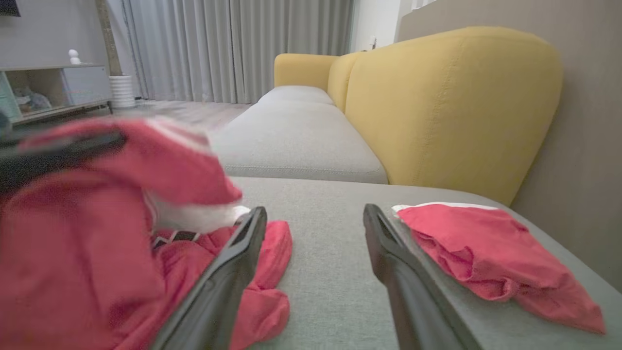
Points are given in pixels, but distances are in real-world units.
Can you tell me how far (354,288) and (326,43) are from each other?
3740 mm

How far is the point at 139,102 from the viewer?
128.93 inches

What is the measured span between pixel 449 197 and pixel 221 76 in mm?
3754

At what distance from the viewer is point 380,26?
189.5cm

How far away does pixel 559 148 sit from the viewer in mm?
509

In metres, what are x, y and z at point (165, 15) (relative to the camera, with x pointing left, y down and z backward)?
(1.907, -2.350, -3.053)

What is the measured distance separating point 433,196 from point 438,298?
426 millimetres

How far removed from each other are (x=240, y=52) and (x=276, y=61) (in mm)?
1015

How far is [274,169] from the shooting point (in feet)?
2.022

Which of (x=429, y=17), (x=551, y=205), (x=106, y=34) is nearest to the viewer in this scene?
(x=551, y=205)

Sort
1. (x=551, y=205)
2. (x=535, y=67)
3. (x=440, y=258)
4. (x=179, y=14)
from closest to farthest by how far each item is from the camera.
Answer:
(x=440, y=258) < (x=535, y=67) < (x=551, y=205) < (x=179, y=14)

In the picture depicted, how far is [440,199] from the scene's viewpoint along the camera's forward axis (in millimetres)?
432

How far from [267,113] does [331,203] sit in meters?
0.811

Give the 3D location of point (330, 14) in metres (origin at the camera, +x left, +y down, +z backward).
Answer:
(-0.255, -2.375, -3.114)

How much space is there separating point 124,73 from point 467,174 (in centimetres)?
387.0

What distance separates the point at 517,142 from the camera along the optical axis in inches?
20.86

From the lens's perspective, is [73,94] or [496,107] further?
[73,94]

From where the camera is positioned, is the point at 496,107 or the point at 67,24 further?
the point at 67,24

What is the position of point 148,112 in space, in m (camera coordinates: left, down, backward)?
(1.896, -0.966, -2.766)

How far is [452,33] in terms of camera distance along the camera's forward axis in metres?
0.525

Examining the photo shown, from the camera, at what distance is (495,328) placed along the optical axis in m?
0.206

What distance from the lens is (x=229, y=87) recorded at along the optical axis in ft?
11.432
